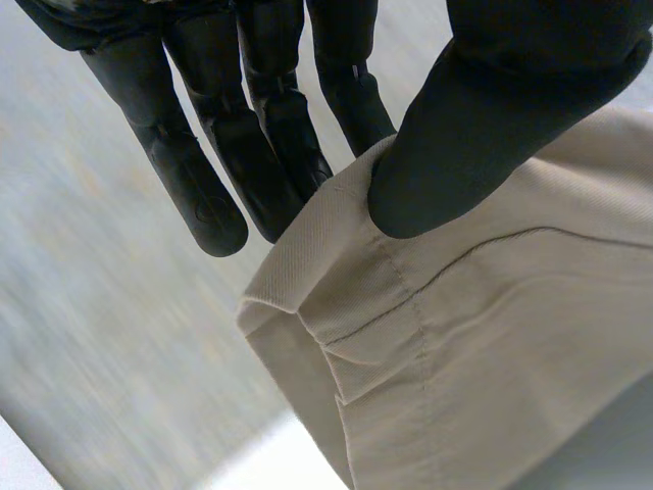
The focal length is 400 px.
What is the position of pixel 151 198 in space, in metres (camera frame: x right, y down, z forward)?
(-0.251, -0.071, 0.569)

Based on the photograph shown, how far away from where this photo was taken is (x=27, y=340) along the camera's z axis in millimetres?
537

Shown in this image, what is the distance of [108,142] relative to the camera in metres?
0.562

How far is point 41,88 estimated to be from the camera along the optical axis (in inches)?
21.67

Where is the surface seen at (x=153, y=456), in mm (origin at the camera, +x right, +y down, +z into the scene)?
(-244, 292, 556)

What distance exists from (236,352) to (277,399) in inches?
3.63

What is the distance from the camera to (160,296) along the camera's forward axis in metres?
0.567

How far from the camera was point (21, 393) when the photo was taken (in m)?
0.534

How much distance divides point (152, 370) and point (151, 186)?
0.854 ft

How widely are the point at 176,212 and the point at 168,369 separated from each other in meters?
0.222

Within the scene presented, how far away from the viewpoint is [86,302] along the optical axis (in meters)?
0.551

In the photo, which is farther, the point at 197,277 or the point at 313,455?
the point at 197,277

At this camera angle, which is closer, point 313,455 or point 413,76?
point 313,455

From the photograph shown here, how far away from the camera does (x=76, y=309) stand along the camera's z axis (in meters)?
0.548

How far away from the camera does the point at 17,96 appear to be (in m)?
0.546

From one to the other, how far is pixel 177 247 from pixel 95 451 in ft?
0.986

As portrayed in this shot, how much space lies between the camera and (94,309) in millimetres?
552

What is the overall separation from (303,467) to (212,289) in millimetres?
267

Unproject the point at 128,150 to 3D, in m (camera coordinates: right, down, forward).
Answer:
(-0.283, -0.139, 0.566)

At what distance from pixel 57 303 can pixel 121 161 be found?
0.705 feet
